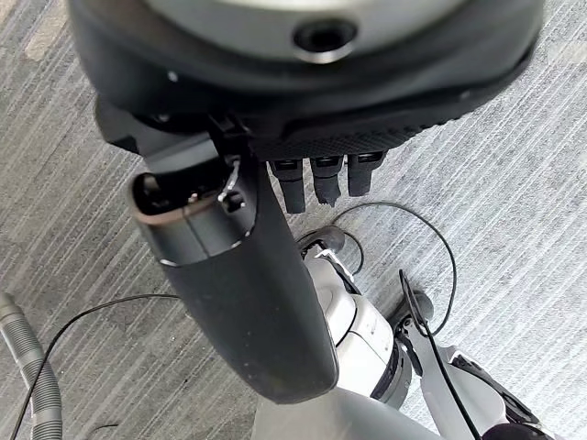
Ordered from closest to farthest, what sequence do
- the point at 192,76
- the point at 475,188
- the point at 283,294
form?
the point at 192,76
the point at 283,294
the point at 475,188

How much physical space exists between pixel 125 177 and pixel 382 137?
620 millimetres

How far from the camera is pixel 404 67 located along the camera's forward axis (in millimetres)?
45

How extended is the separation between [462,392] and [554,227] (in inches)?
16.63

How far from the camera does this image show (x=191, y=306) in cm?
7.3

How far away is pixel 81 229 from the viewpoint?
578mm

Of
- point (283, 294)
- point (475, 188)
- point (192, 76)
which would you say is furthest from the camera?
point (475, 188)

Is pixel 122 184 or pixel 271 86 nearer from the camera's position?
pixel 271 86

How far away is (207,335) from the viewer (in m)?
0.08

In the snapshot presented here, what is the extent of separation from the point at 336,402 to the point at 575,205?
0.69 m

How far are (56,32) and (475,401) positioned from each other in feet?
3.12

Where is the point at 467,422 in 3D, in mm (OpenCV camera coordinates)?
(202, 223, 318)

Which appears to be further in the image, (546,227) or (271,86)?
(546,227)

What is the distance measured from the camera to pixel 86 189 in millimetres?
571

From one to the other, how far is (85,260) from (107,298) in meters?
0.09

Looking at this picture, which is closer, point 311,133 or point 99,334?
point 311,133

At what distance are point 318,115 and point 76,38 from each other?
0.04 meters

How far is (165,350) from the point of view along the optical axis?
1.975ft

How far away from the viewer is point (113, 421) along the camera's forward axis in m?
0.61

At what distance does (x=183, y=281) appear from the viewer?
6.7cm

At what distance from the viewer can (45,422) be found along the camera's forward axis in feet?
1.84

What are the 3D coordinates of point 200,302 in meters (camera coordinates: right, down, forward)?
(-0.023, 0.019, 0.070)

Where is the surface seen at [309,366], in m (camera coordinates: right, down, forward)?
(0.005, 0.042, 0.086)
